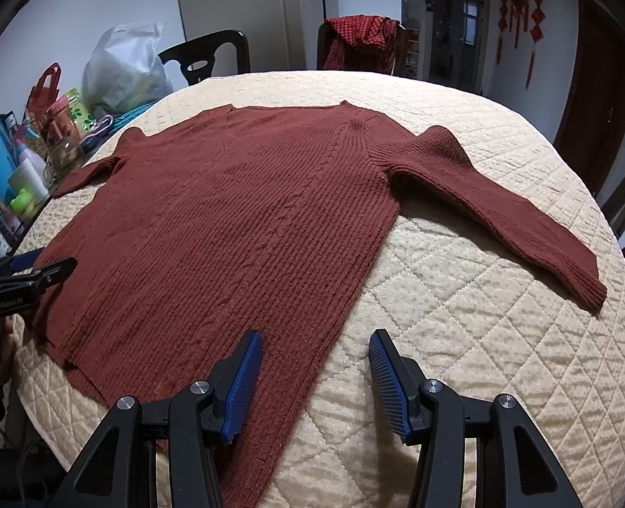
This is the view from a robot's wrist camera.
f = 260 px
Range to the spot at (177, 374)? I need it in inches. Approximately 4.2 inches
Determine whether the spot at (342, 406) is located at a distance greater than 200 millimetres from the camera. No
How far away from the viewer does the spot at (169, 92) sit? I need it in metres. Approximately 0.693 metres
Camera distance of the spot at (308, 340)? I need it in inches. Approximately 4.6 inches
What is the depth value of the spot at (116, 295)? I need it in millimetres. Approximately 139 millimetres
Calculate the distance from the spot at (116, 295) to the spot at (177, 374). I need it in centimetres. Approximately 8.1 centimetres
